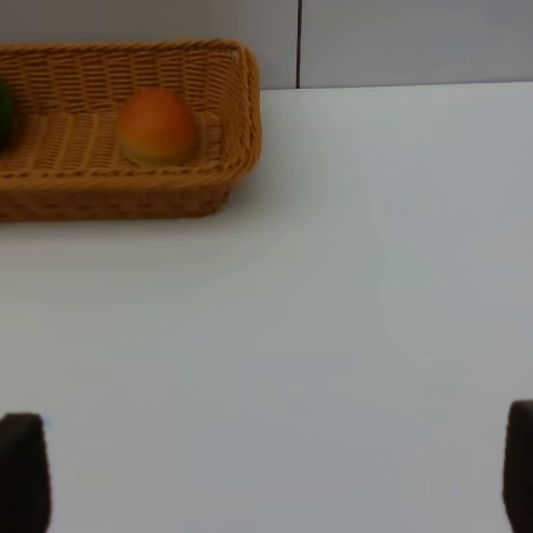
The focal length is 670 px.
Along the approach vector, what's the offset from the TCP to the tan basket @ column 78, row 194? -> 38.8 centimeters.
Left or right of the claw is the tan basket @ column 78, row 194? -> Left, I think.
